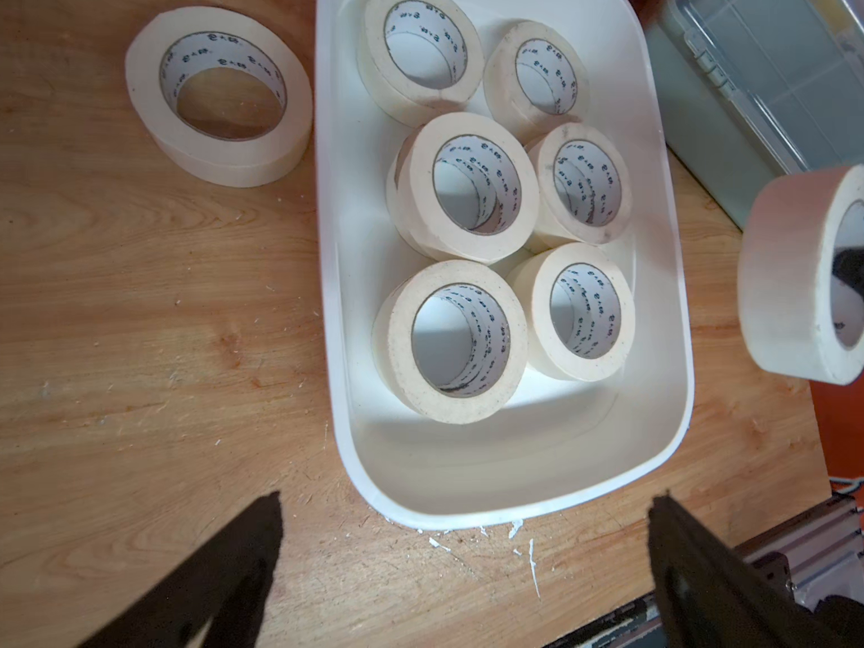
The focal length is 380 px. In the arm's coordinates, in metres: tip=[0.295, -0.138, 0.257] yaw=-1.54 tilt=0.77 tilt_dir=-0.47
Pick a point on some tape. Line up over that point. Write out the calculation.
Tape: pixel (192, 39)
Spot straight below the gripper: (356, 436)
Gap right in the picture ≈ -0.119 m
Gap up in the picture ≈ 0.258 m
Picture right, in the arm's axes = (cos(yaw), sin(yaw)) = (cos(-1.54), sin(-1.54)) = (0.031, -1.000)
Picture up, in the arm's axes = (-sin(yaw), cos(yaw)) = (1.000, 0.031)
Move = gap right × picture right + gap up × picture up = -0.119 × (0.031, -1.000) + 0.258 × (1.000, 0.031) = (0.254, 0.127) m
New position = tip + move = (0.295, -0.138) + (0.254, 0.127) = (0.549, -0.011) m
Length of the move = √(0.254² + 0.127²) = 0.284 m
Lined up before the move (within 0.02 m)? 0.284 ≥ 0.02, so no
